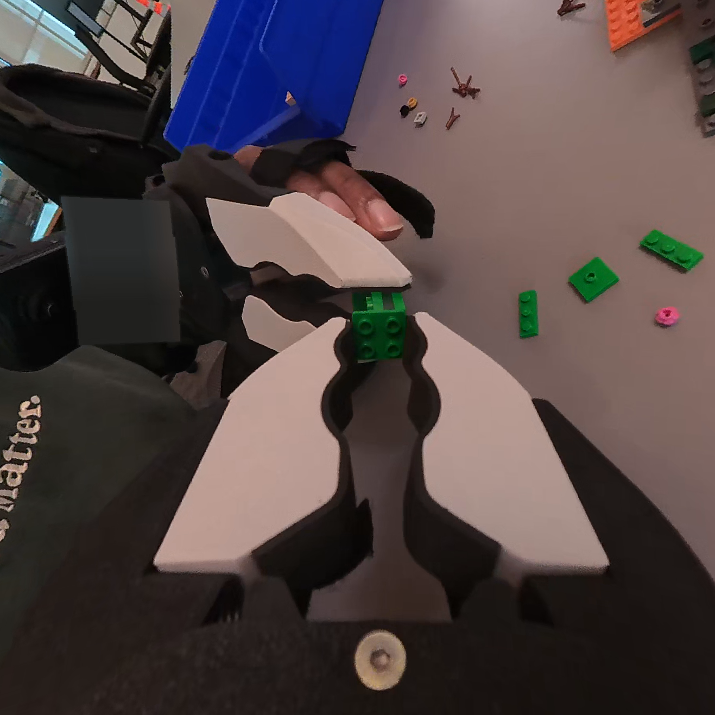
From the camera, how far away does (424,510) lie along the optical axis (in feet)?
0.233

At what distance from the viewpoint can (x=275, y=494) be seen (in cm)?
7.5

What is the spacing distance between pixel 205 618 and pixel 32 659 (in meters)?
0.020

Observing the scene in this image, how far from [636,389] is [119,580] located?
0.184 metres

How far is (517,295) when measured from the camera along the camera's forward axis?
22.7 cm

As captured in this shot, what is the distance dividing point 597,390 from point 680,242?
71 millimetres

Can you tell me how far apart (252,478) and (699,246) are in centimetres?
19.6

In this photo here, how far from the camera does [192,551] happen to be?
0.218 feet

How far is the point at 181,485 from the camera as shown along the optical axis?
0.251ft

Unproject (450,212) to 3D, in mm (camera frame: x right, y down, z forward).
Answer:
(62, -94, 283)

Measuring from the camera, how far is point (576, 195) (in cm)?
22.0

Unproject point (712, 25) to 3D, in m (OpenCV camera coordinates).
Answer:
(0.161, -0.150, 0.189)

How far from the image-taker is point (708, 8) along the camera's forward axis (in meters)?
0.193

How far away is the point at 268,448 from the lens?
83 millimetres

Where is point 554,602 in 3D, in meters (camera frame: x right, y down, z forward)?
(0.027, 0.033, 0.058)

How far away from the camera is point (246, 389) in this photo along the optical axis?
0.324ft
